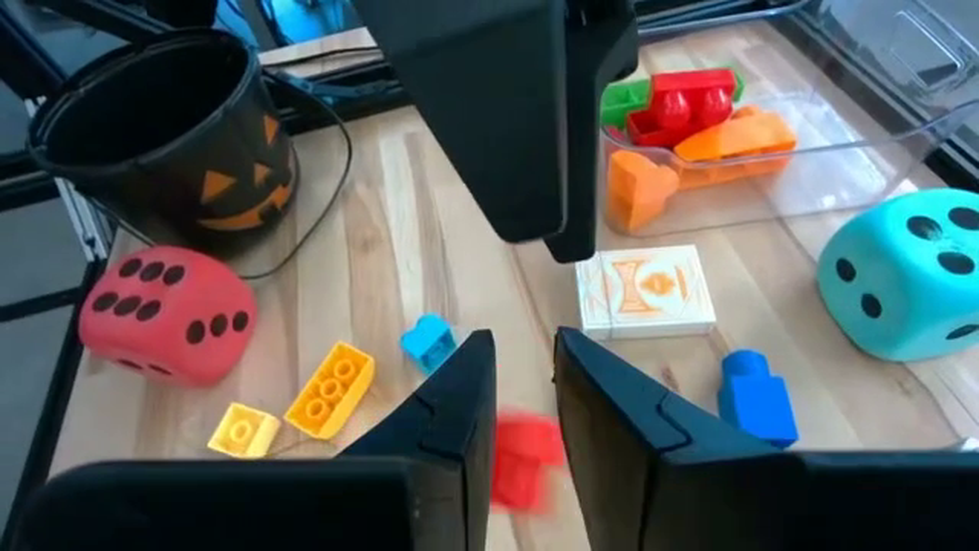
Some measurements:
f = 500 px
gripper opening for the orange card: 9.2 cm
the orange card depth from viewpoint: 35.7 cm
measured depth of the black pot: 46.1 cm
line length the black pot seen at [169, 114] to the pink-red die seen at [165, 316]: 23.5 cm
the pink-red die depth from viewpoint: 32.9 cm
